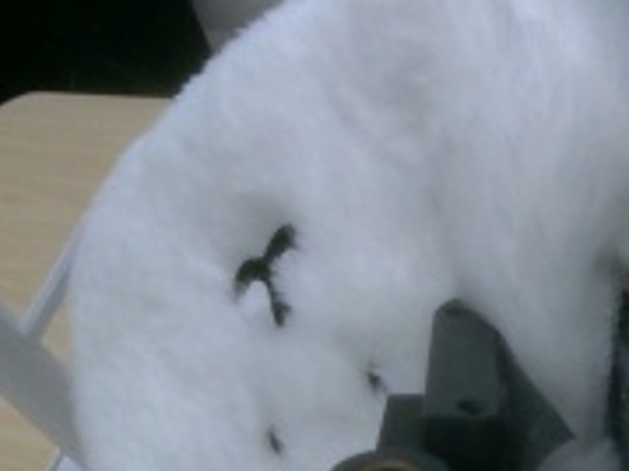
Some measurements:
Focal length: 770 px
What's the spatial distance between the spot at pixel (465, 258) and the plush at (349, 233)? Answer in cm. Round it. approx. 3 cm
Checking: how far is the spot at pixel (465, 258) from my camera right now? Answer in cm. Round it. approx. 10 cm
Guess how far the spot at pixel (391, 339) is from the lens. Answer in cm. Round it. approx. 12 cm
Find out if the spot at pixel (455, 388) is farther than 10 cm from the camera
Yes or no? no
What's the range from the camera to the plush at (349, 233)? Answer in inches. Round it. approx. 5 in
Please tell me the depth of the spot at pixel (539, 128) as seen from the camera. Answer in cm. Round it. approx. 9 cm
